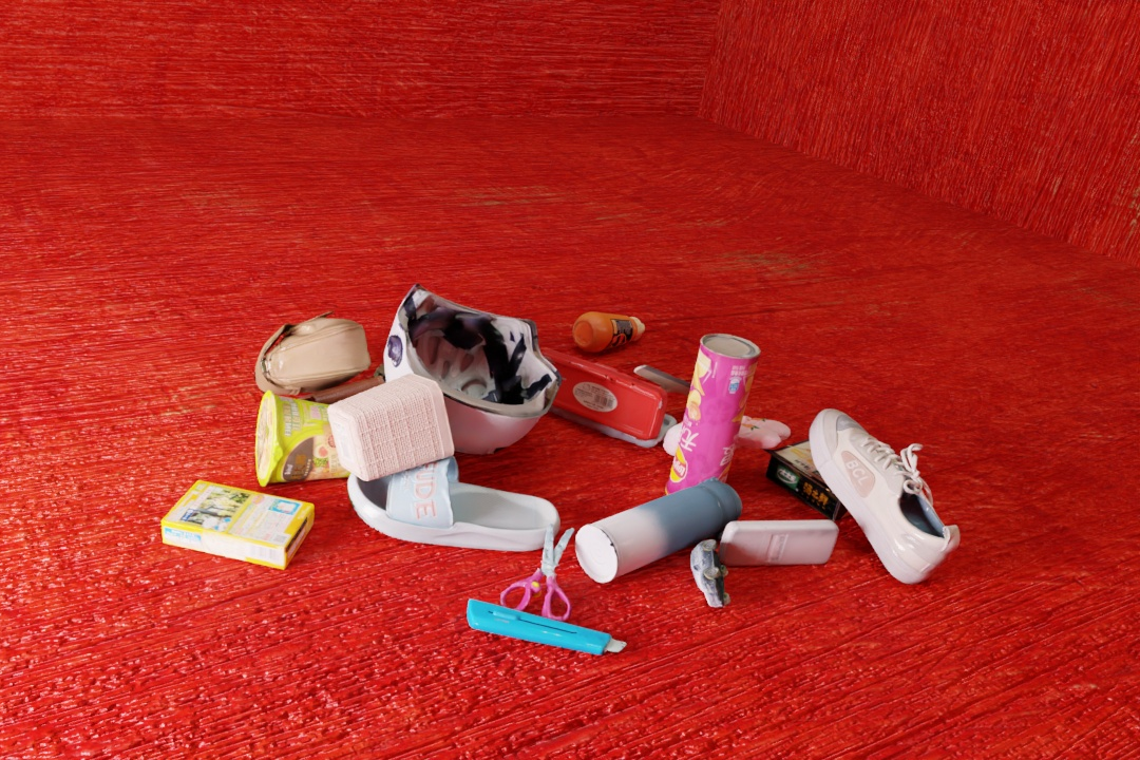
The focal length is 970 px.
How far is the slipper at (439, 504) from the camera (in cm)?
108.7
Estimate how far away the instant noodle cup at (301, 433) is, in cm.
114.7
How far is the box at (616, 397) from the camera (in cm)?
135.7
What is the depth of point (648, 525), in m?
1.05
